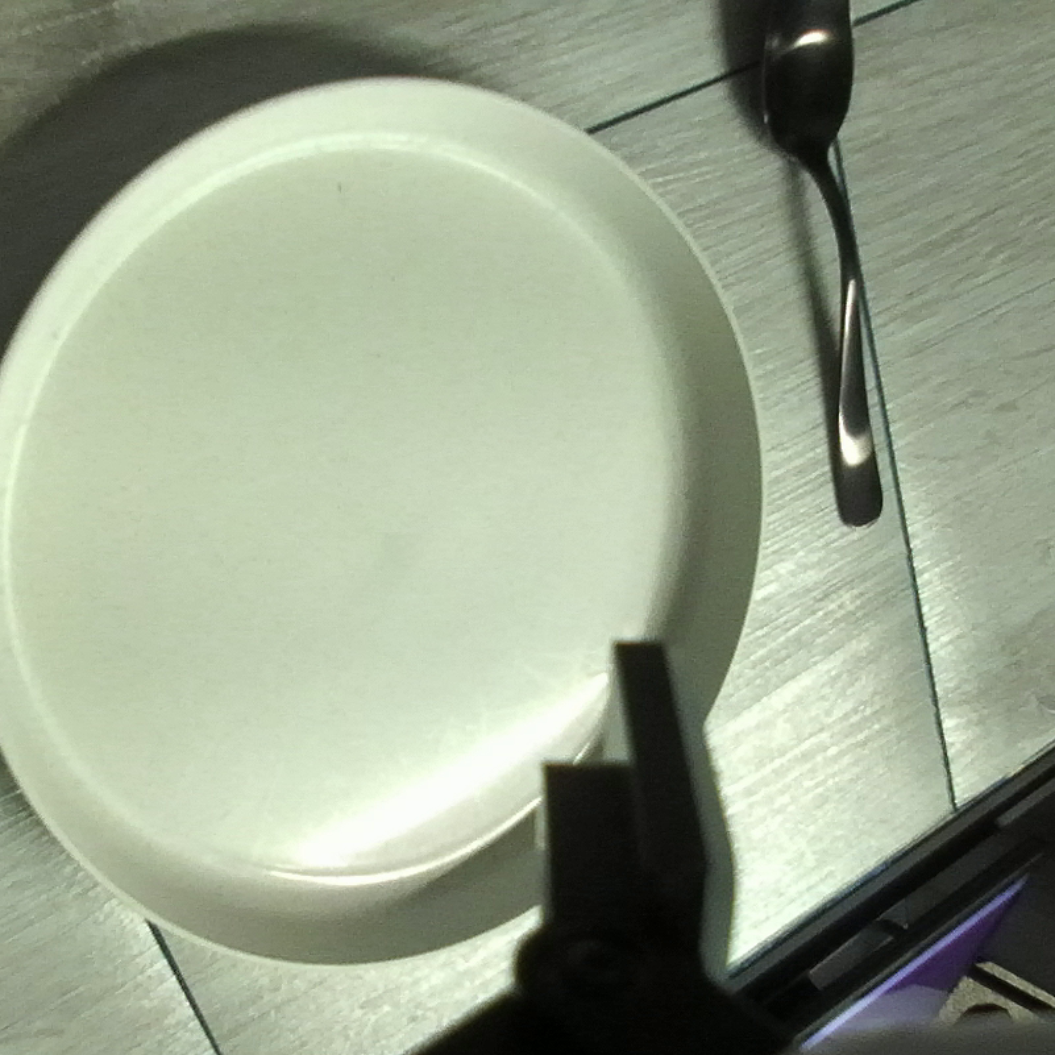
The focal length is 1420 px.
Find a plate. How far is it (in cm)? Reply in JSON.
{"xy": [368, 464], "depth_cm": 41.2}
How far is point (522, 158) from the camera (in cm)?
40.3
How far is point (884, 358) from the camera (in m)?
0.509
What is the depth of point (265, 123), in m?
0.354
